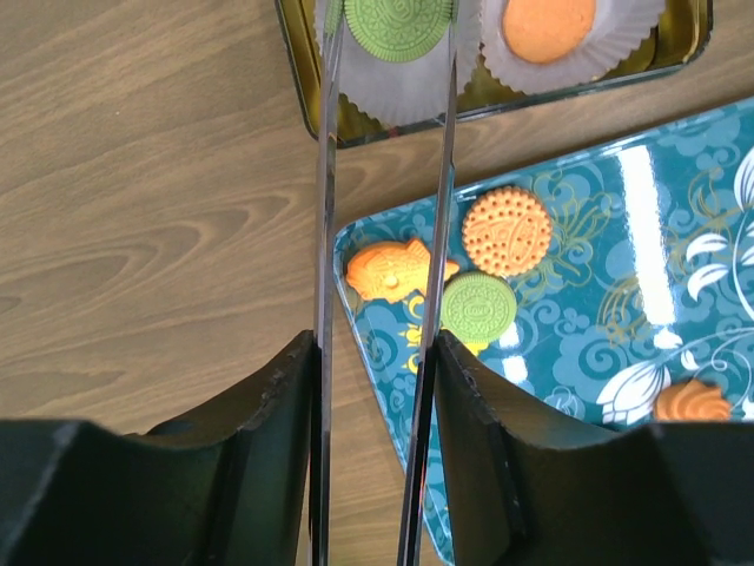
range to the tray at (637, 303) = 26.4 centimeters
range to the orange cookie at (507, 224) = 24.8 centimeters
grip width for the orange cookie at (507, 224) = 4.6 centimeters
